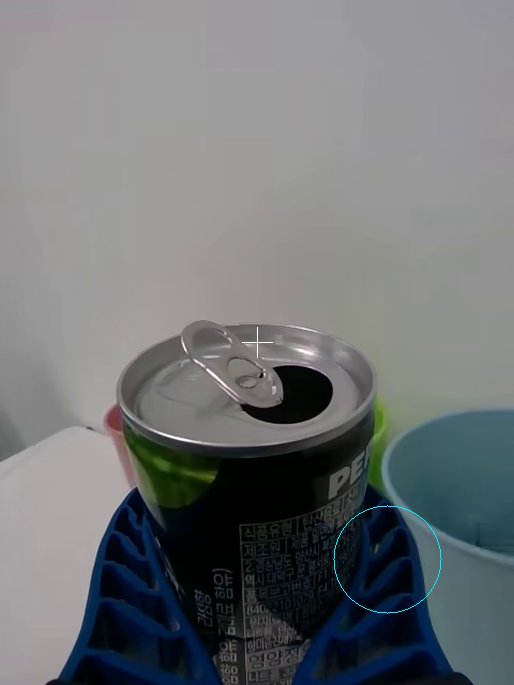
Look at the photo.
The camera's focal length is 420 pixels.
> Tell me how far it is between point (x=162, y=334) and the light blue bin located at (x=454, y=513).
50.0 cm
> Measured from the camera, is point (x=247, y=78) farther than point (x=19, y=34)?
No
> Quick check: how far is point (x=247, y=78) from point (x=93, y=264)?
43.7 cm
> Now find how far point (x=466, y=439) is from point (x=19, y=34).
85.7 cm
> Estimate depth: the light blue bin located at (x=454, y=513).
34.5 cm
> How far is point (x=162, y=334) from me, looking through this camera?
69.8 cm
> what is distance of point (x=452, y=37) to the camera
34.7 cm
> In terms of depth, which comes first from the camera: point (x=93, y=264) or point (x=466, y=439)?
Point (x=466, y=439)
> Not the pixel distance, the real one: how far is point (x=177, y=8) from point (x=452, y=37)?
32.1 cm
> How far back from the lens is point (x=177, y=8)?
48.5 cm
